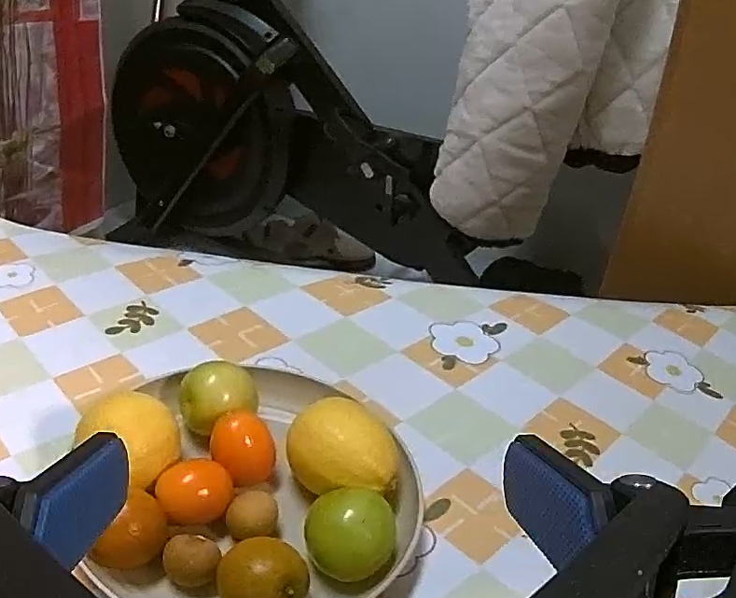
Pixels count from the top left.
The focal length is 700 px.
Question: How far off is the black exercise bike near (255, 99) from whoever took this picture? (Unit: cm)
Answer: 123.8 centimeters

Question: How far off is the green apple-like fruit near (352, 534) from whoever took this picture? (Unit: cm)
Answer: 31.9 centimeters

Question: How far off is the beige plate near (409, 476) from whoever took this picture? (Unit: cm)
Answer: 37.8 centimeters

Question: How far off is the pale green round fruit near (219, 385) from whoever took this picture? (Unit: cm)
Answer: 39.0 centimeters

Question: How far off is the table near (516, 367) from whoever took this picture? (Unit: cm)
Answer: 51.7 centimeters

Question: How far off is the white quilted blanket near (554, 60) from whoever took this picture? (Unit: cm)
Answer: 80.8 centimeters

